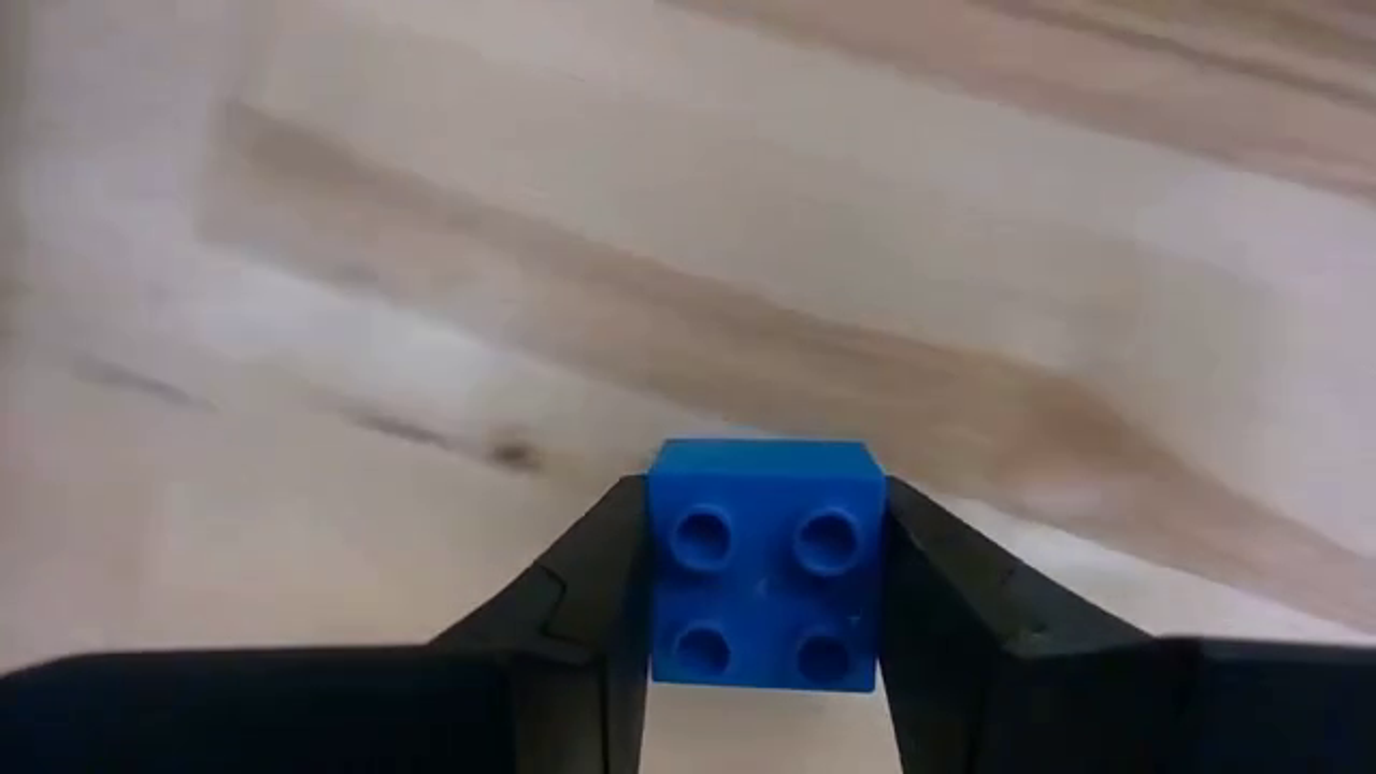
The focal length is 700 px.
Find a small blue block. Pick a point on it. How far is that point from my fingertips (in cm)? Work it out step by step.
Where the fingertips would meet: at (756, 515), depth ≈ 11.0 cm
Small blue block: at (766, 564), depth ≈ 8.8 cm
Ahead = object depth - fingertip depth = 8.8 - 11.0 = -2.2 cm
Right of the fingertips ≈ -0.1 cm
Down from the fingertips ≈ 0.3 cm
Straight-line distance = sqrt(ahead^2 + right^2 + down^2) = sqrt((-2.2)^2 + (-0.1)^2 + 0.3^2) = 2.2 cm
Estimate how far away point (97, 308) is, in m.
0.111
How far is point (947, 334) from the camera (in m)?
0.095
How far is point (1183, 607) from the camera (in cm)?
9.8
